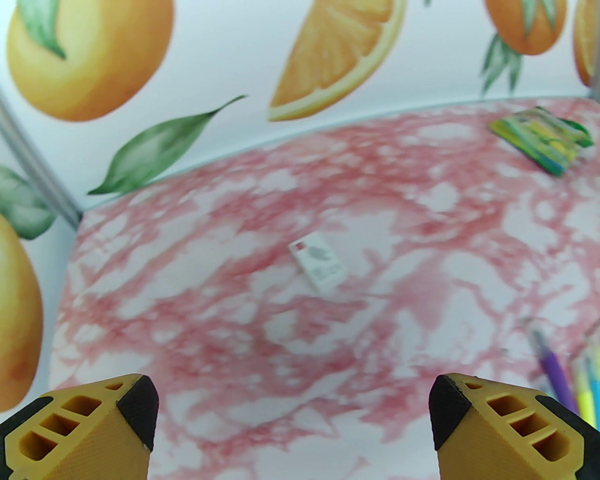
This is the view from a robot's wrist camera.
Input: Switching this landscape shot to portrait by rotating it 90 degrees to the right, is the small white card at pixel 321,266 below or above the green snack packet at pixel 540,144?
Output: Above
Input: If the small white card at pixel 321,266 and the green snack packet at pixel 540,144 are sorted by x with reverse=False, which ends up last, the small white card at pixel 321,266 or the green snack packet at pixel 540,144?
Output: The green snack packet
